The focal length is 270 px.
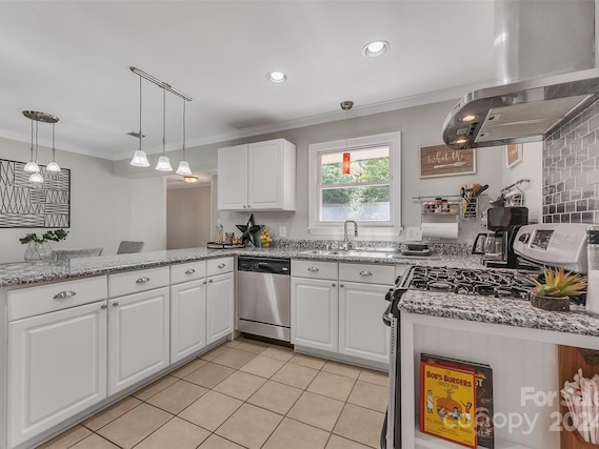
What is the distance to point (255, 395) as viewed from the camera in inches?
74.8

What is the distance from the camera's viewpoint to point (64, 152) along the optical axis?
4.22 m

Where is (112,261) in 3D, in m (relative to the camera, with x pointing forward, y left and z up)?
(1.96, 1.37, -0.27)

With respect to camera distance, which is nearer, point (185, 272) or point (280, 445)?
point (280, 445)

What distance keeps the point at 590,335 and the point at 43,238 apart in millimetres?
4232

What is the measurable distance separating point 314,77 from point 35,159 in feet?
14.0

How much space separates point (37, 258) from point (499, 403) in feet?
13.0

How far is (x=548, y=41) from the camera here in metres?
1.15

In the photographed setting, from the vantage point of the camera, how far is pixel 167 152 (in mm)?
4253

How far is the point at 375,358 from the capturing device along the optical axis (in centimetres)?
219

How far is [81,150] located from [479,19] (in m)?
5.43

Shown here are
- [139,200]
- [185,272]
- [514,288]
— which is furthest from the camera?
[139,200]

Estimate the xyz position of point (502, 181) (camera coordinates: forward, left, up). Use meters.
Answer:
(2.39, -1.74, 0.37)

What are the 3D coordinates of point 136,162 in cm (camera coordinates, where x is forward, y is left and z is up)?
(218, 133, 50)

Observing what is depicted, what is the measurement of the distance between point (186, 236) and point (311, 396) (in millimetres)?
6536

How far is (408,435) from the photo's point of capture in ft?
2.64

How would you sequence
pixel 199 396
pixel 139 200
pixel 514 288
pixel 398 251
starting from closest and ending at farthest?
pixel 514 288 → pixel 199 396 → pixel 398 251 → pixel 139 200

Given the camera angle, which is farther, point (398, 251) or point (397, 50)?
point (398, 251)

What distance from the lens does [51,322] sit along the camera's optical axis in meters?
1.41

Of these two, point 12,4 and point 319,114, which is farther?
point 319,114

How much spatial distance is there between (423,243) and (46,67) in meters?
3.56

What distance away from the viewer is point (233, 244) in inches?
128

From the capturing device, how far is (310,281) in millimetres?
2447
